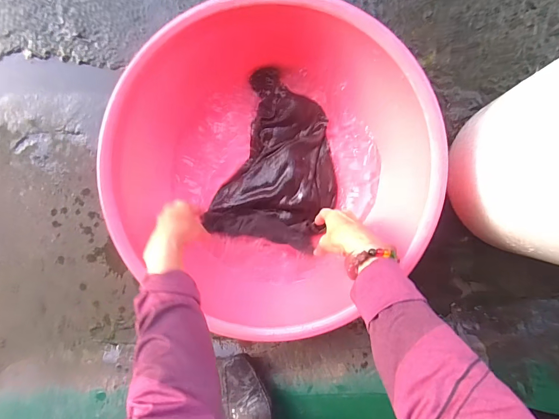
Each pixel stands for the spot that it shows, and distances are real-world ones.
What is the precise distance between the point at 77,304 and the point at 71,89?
16.52 inches

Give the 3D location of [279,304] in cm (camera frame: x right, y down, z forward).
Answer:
(-0.2, 17.6, 62.0)

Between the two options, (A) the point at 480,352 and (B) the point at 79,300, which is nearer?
(A) the point at 480,352

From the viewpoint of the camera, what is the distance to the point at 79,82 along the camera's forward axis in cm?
64.9

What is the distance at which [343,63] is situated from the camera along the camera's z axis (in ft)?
1.792

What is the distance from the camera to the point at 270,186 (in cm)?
60.0

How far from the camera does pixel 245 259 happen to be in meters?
0.604

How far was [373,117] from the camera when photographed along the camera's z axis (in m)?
0.576

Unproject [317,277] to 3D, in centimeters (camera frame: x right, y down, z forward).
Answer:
(6.6, 12.1, 60.4)

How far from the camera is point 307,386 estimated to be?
22.81 inches

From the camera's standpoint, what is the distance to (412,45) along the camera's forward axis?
615 millimetres

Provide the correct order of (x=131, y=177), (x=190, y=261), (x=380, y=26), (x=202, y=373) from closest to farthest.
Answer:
1. (x=202, y=373)
2. (x=380, y=26)
3. (x=131, y=177)
4. (x=190, y=261)

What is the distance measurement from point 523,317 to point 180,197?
617mm

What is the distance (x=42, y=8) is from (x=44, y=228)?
0.422 metres

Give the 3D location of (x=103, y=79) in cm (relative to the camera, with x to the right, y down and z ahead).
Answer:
(-33.8, -24.7, 64.6)

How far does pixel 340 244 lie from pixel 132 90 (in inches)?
14.27

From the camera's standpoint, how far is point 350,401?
56.5 cm

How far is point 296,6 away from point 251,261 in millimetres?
396

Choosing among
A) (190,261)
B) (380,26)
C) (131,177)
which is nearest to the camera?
(380,26)

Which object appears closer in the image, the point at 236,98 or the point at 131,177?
the point at 131,177

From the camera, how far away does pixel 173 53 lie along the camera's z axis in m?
0.505

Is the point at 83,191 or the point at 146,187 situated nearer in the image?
the point at 146,187

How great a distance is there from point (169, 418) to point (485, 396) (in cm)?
25.8
